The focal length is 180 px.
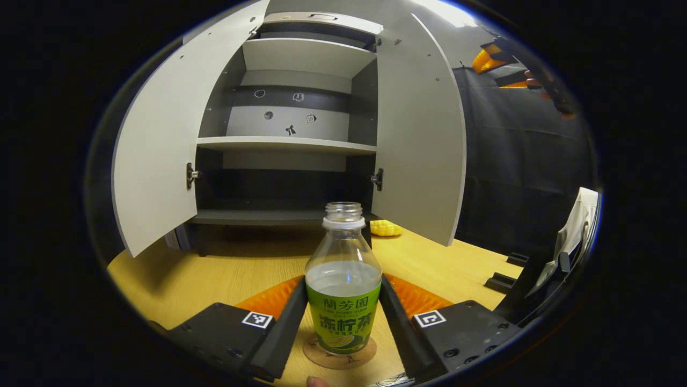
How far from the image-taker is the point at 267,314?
7.3cm

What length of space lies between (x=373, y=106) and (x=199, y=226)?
0.63 m

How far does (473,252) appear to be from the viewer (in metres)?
0.42

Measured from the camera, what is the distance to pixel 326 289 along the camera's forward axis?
0.334ft

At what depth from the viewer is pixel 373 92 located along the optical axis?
458 mm

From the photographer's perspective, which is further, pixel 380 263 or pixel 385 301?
pixel 380 263

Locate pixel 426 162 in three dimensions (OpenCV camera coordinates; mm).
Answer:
(153, -70, 279)

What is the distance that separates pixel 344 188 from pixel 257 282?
1.518 ft

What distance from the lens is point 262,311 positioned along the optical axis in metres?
0.08

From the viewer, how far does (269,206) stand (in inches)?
17.83

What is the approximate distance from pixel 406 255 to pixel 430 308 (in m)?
0.40

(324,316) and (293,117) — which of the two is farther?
(293,117)

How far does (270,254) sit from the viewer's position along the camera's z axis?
399 mm

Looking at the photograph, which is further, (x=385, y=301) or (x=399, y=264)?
(x=399, y=264)

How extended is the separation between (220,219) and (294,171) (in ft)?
1.14

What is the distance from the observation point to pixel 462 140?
205mm

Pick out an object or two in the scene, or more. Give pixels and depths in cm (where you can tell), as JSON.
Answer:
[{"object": "round coaster", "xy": [340, 353]}, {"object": "wooden table", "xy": [214, 274], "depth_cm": 25.8}, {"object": "bottle", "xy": [343, 279], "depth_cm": 10.4}, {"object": "cabinet", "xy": [287, 123], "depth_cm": 58.5}]

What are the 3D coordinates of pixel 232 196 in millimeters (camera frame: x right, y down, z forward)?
(-389, 2, 519)
